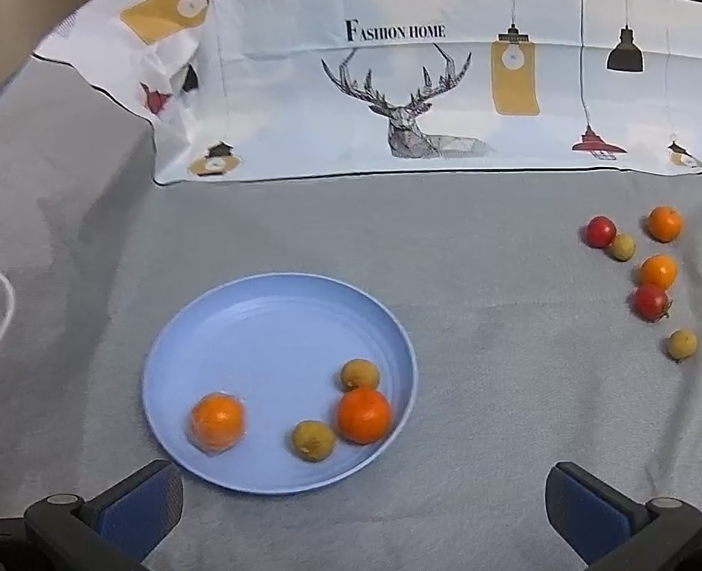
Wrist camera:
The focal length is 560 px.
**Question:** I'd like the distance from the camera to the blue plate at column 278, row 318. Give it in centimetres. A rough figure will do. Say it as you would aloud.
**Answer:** Forty-five centimetres.

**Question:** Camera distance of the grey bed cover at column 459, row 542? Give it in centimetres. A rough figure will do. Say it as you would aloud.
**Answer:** Thirty-two centimetres.

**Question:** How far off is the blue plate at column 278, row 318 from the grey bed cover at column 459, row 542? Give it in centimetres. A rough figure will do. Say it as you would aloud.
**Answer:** Twenty-two centimetres.

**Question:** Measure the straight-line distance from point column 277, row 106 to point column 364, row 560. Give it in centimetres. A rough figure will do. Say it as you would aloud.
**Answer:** Fifty-seven centimetres.

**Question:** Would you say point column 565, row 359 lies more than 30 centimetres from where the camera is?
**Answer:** Yep.

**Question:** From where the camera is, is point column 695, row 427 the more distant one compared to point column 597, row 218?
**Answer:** Nope.

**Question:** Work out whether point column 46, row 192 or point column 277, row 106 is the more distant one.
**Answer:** Point column 277, row 106.

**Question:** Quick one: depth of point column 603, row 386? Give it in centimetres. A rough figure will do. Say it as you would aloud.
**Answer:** Forty centimetres.

